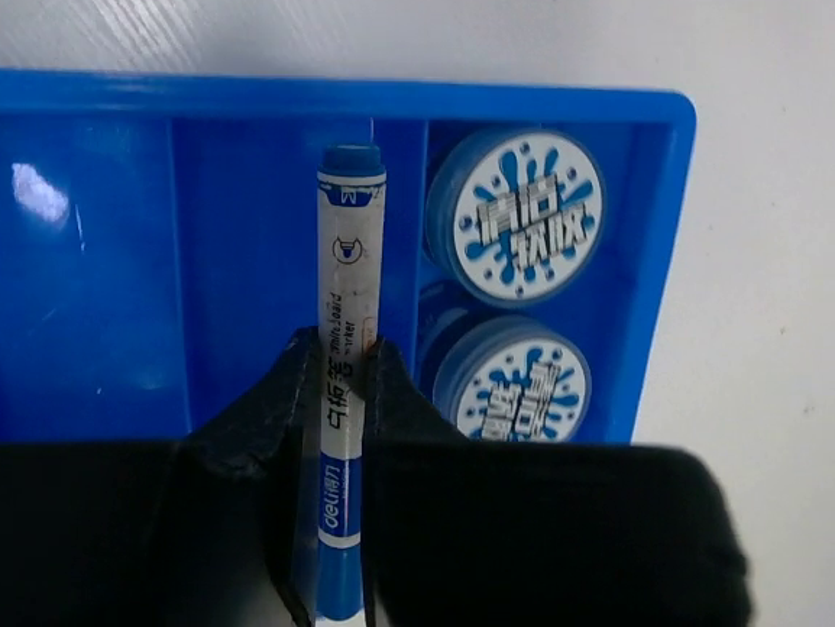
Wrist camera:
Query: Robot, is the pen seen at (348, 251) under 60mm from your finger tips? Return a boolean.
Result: true
